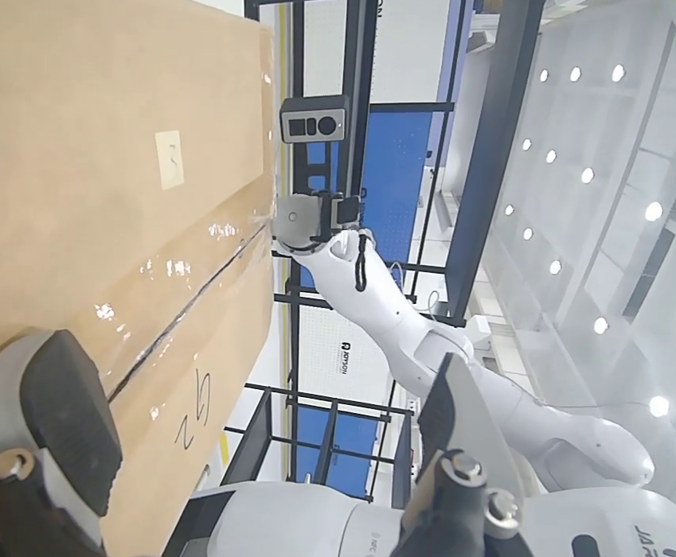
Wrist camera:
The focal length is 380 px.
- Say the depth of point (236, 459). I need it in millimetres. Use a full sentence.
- The distance from the camera to point (236, 459) is 1408 mm.
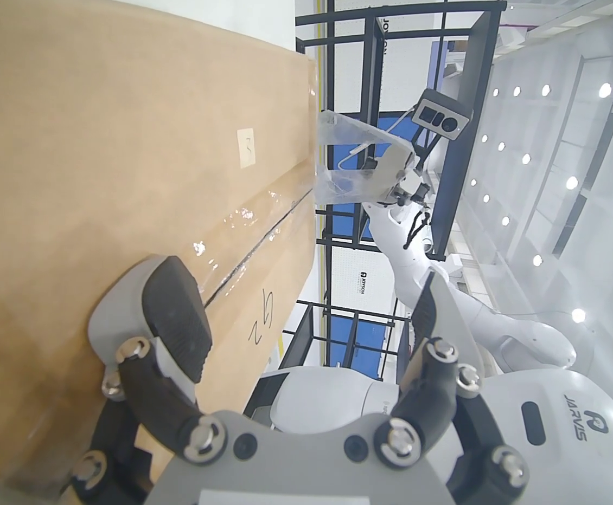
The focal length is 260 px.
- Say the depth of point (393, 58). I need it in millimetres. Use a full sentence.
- The distance from the camera to point (393, 58) is 2501 mm.
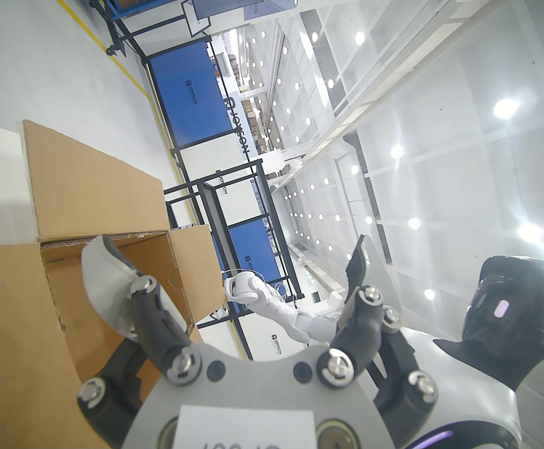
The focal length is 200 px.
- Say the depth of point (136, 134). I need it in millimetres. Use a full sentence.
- The distance from the camera to point (136, 134) is 2144 mm.
